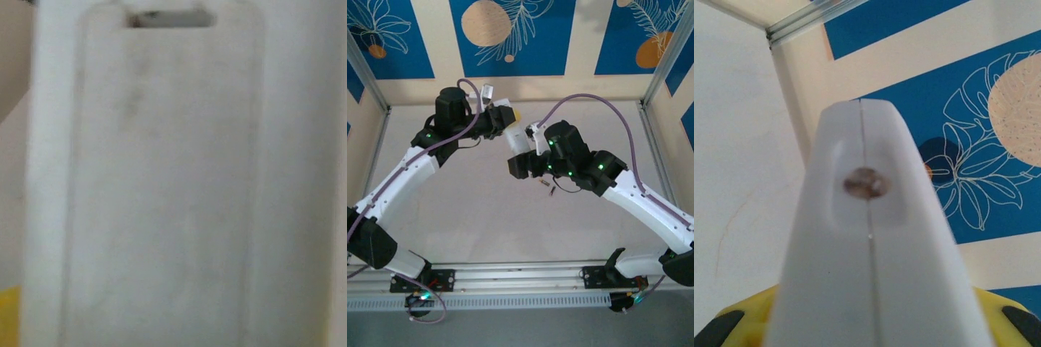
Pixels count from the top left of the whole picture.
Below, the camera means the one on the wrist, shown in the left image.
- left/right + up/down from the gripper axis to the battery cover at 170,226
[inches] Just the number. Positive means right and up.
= (-0.2, +1.7)
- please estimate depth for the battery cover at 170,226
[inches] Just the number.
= 2.0
